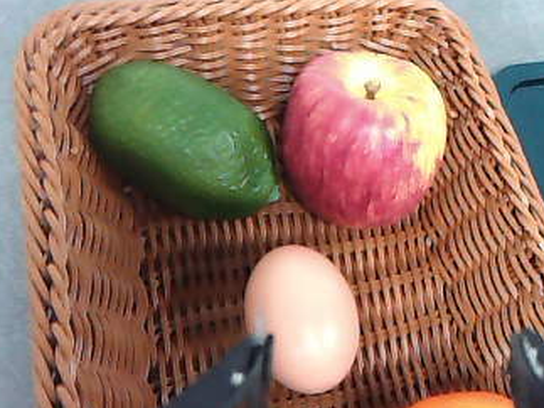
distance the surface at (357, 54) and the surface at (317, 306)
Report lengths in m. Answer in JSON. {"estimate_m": 0.111}
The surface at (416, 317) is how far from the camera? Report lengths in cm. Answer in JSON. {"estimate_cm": 33.8}
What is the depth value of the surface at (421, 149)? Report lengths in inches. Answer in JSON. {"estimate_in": 12.1}
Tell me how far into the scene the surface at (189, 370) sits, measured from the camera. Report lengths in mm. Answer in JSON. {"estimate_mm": 319}
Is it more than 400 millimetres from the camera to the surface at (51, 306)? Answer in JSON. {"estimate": false}
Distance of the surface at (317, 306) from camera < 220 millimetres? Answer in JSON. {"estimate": false}
